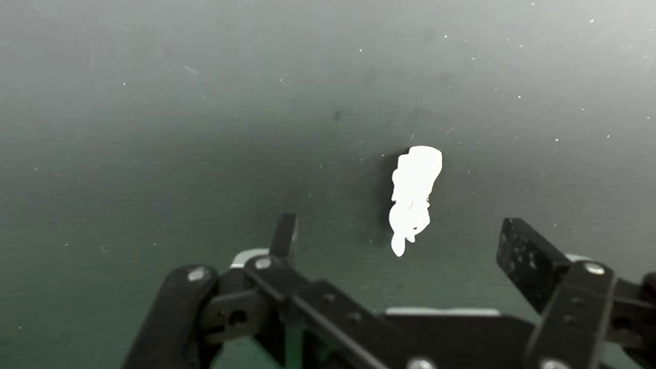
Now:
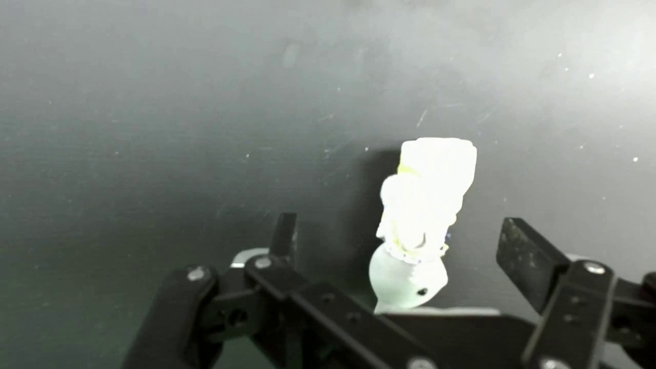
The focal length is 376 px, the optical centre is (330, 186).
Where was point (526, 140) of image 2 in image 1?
[479, 138]
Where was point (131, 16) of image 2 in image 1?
[262, 109]
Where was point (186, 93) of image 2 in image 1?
[290, 139]
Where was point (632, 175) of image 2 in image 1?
[555, 149]
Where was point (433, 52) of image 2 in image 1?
[417, 100]
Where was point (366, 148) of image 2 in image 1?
[383, 154]
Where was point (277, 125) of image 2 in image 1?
[335, 149]
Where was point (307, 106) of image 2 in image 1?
[350, 137]
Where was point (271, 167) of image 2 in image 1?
[334, 169]
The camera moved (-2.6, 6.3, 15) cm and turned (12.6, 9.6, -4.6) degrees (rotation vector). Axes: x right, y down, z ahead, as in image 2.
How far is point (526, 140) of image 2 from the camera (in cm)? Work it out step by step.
Match in image 1: (479, 138)
Lens distortion: small
With the camera's turn undone = (479, 138) rotated by (-12.6, -9.6, 4.6) degrees = (410, 231)
Parallax in x = 410 - 526 = -116 px
Pixels from centre = 410 - 330 = 80 px
Depth = (focal length · move right - pixels from centre · move ahead) / parallax = (376 · (-2.6) - 80 · 15) / (-116) = (-977.6 - 1200) / (-116) = -2177.6 / (-116) = 18.8 cm
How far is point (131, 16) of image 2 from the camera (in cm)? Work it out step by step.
Match in image 1: (262, 109)
Lens distortion: small
With the camera's turn undone = (262, 109) rotated by (-12.6, -9.6, 4.6) degrees = (200, 183)
Parallax in y = 183 - 16 = 167 px
Pixels from centre = 183 - 186 = -3 px
Depth = (focal length · move down - pixels from centre · move ahead) / parallax = (376 · 6.3 - (-3) · 15) / 167 = (2368.8 - (-45)) / 167 = 2413.8 / 167 = 14.5 cm
